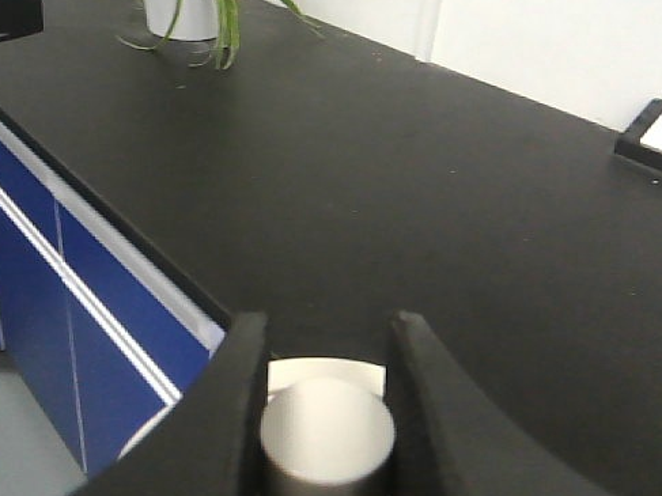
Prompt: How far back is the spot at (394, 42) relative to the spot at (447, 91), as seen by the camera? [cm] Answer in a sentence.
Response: Depth-wise, the spot at (394, 42) exceeds the spot at (447, 91) by 18.6 cm.

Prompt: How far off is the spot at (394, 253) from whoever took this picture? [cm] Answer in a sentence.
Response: The estimated depth of the spot at (394, 253) from the camera is 69.6 cm.

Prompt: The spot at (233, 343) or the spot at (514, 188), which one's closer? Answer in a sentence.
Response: Of the spot at (514, 188) and the spot at (233, 343), the lower depth value goes to the spot at (233, 343).

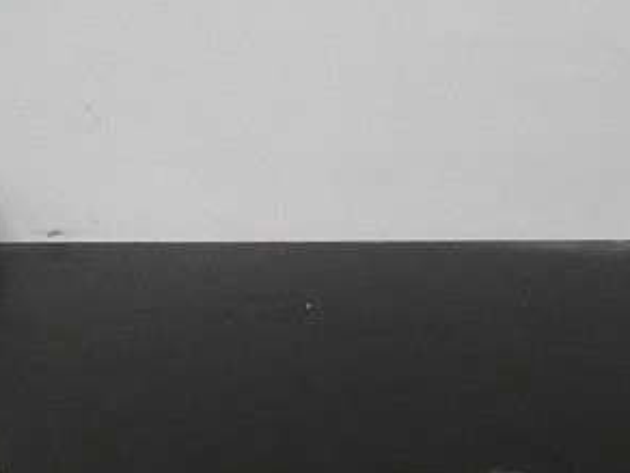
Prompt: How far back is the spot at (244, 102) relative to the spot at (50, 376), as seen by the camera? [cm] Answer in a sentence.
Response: Depth-wise, the spot at (244, 102) exceeds the spot at (50, 376) by 16.3 cm.

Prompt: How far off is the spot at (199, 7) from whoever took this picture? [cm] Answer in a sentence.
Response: The estimated depth of the spot at (199, 7) from the camera is 83.8 cm.

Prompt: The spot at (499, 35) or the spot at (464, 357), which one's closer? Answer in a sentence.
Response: Of the spot at (464, 357) and the spot at (499, 35), the lower depth value goes to the spot at (464, 357).

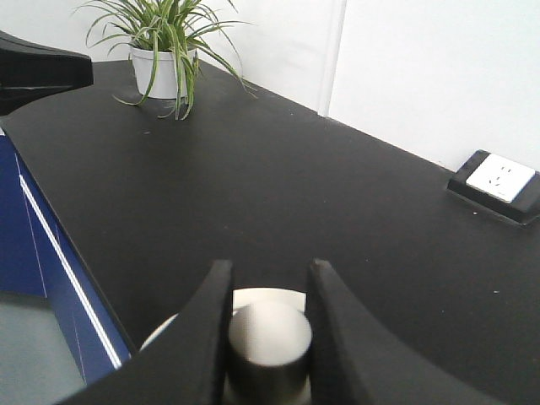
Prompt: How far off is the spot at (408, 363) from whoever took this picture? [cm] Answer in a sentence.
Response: The estimated depth of the spot at (408, 363) from the camera is 7.4 cm.

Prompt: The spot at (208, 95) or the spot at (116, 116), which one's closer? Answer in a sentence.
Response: Of the spot at (116, 116) and the spot at (208, 95), the lower depth value goes to the spot at (116, 116).

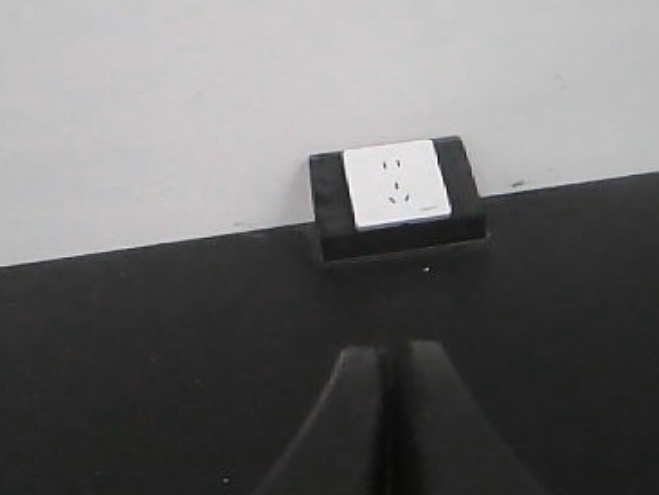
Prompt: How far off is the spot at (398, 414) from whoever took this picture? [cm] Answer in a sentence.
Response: The estimated depth of the spot at (398, 414) from the camera is 10.4 cm.

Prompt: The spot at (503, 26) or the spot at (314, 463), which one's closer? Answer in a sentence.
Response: Of the spot at (314, 463) and the spot at (503, 26), the lower depth value goes to the spot at (314, 463).

